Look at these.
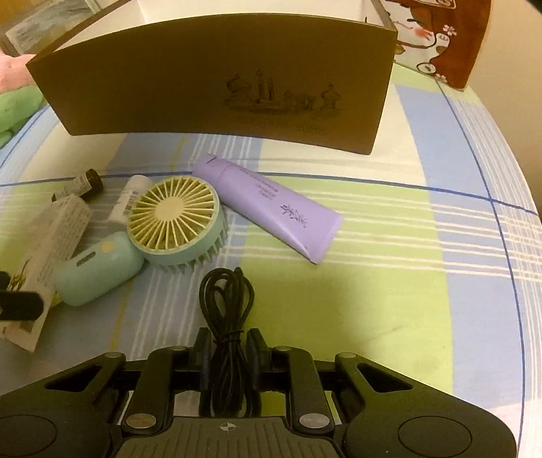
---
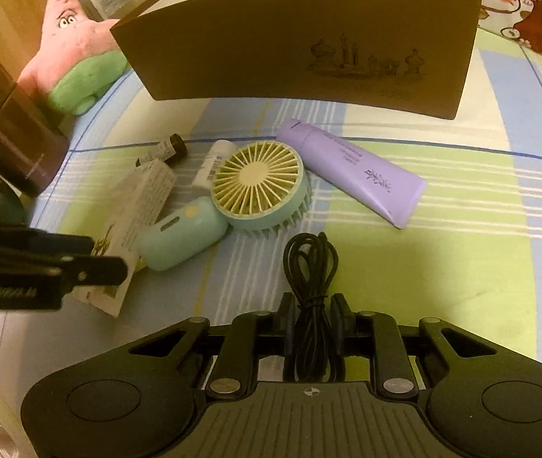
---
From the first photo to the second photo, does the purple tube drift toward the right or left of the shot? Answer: right
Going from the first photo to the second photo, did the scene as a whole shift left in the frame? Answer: no
